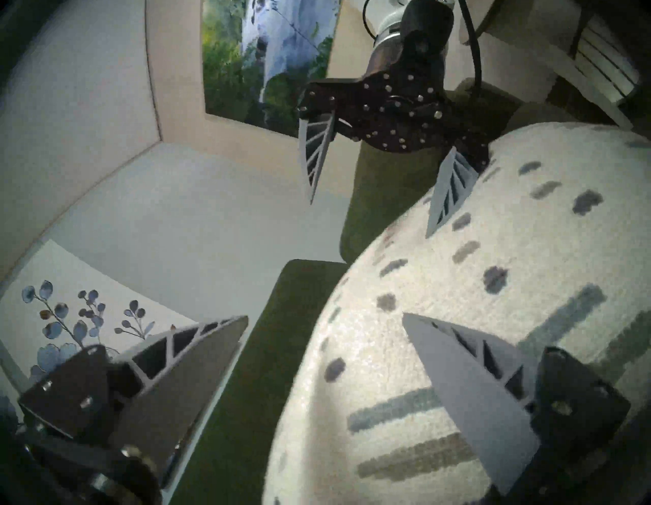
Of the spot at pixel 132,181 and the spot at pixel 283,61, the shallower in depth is the spot at pixel 283,61.
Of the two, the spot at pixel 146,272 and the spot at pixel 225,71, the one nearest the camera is the spot at pixel 146,272.
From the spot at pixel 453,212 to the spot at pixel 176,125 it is 2.19 m.
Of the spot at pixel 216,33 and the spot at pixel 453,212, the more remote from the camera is the spot at pixel 216,33.
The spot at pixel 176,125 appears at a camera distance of 1.71 m.
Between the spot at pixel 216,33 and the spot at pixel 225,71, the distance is 0.23 m.
